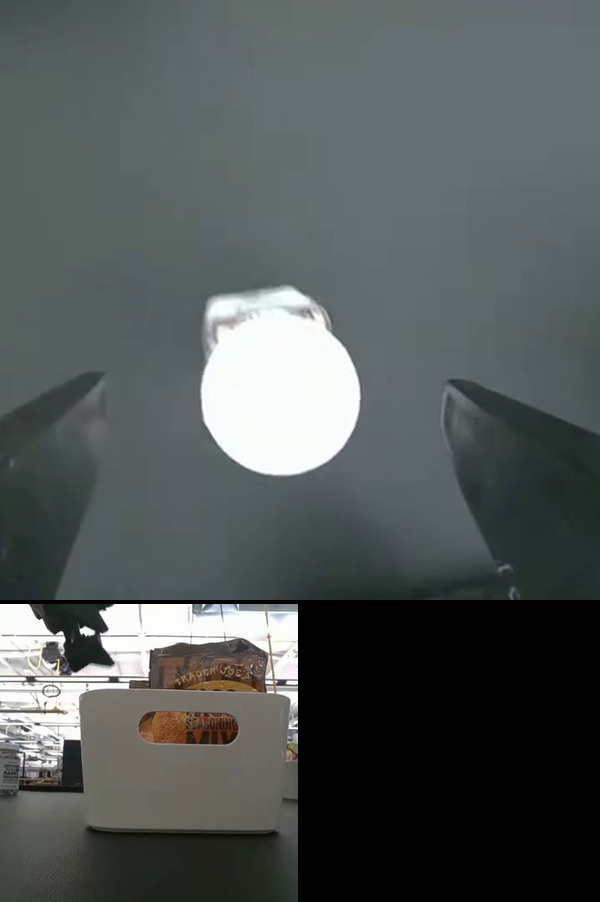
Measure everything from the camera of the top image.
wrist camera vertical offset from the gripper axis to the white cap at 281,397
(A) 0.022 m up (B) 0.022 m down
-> (B) 0.022 m down
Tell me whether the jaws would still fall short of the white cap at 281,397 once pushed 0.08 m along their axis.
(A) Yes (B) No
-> (B) No
